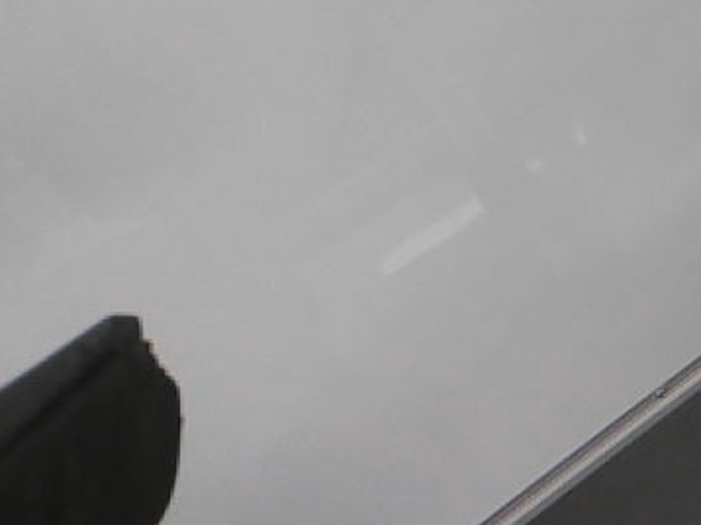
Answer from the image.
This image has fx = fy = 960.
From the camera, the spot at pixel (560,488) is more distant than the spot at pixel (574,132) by 8.7 cm.
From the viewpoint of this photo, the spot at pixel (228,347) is 36.2 cm away.
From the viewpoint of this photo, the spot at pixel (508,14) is 33.9 cm away.
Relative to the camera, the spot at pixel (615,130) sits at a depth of 37.8 cm.
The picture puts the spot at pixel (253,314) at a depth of 35.9 cm.
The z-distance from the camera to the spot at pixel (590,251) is 40.3 cm.
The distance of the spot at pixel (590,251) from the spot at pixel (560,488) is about 12.4 cm.
